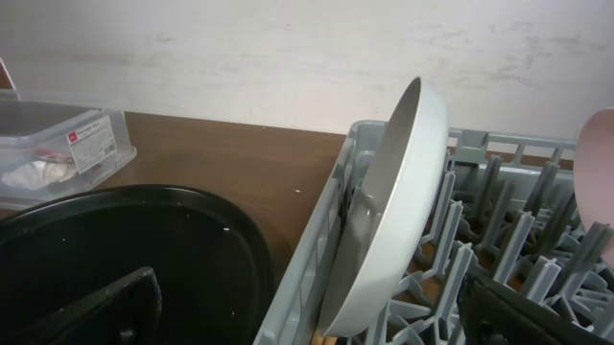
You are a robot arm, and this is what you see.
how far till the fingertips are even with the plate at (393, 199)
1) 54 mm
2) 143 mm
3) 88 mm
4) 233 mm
1) 54 mm
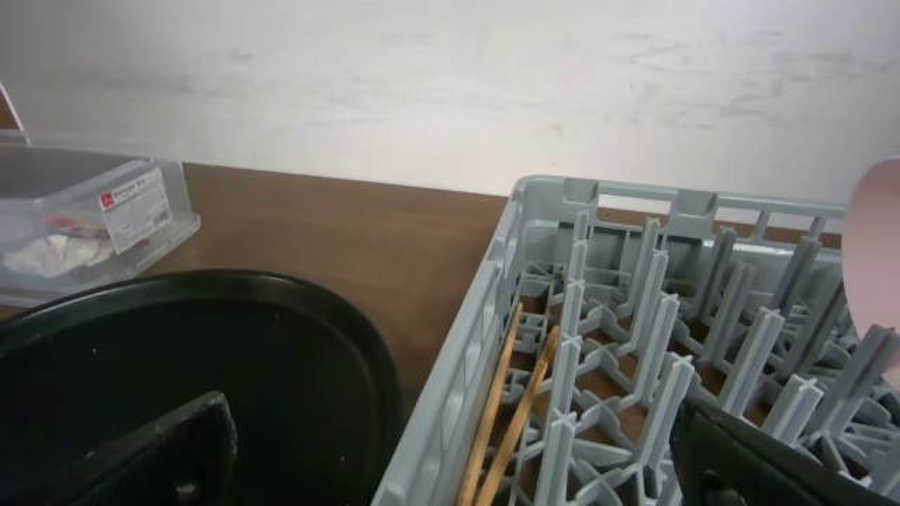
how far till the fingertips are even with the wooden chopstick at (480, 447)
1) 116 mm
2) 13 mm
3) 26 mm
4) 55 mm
1) 116 mm
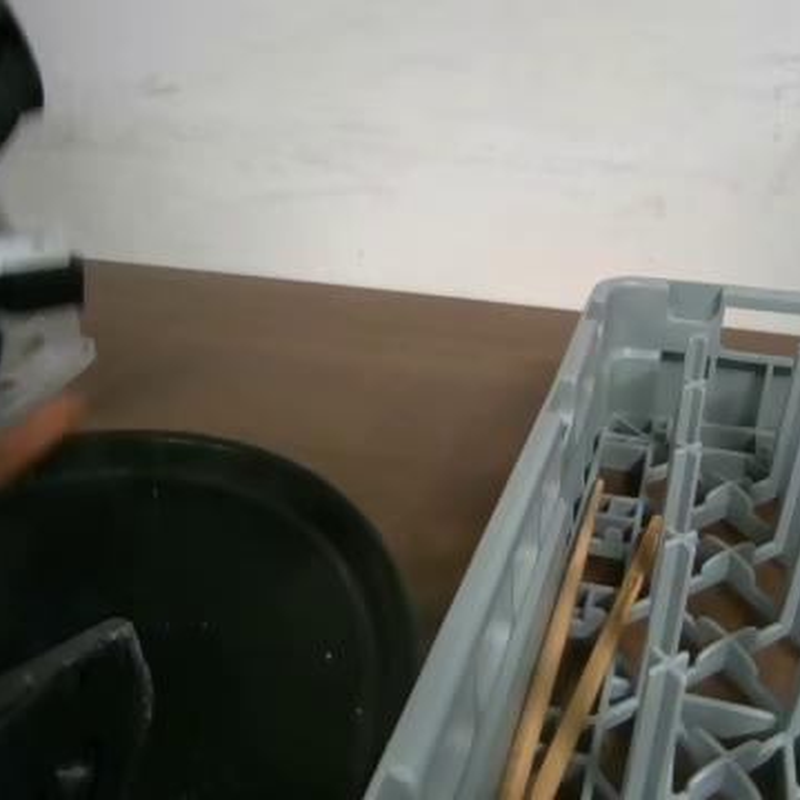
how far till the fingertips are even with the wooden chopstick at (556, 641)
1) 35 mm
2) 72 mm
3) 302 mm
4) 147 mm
4) 147 mm
